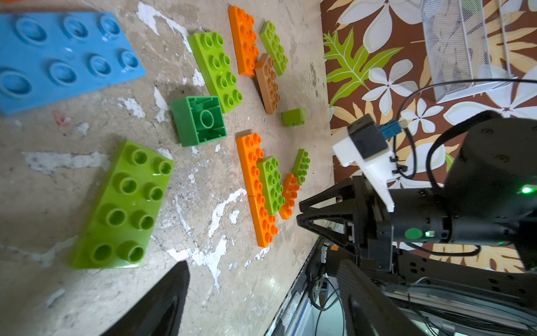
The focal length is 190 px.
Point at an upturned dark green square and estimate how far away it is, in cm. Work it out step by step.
Location: (198, 121)
Opposite edges: (175, 125), (222, 113)
Apparent size = √((222 - 175)² + (125 - 113)²) = 49 px
True size ≈ 3.7 cm
Depth = focal length · true size / apparent size = 190 · 3.7 / 49 = 14.3 cm
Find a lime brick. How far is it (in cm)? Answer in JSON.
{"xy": [122, 203], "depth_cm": 10.4}
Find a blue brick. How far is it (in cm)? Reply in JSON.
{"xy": [58, 58], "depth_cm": 8.5}
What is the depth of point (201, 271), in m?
0.16
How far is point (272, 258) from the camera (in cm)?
26.2
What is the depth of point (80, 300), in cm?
9.4
